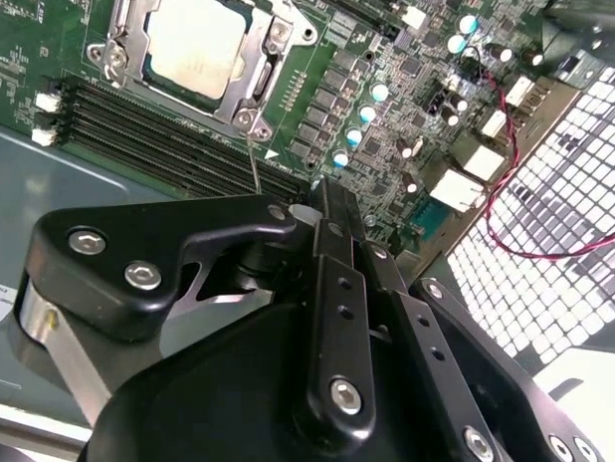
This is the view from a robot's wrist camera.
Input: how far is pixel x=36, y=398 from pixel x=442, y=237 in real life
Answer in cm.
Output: ~20cm
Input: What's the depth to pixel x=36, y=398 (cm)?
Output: It's 12cm away.
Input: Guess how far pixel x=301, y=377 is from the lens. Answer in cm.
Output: Depth: 7cm.
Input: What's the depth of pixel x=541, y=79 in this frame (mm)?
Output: It's 192mm away.
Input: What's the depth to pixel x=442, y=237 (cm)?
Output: Approximately 23cm.
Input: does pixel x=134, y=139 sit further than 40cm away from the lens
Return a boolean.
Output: False
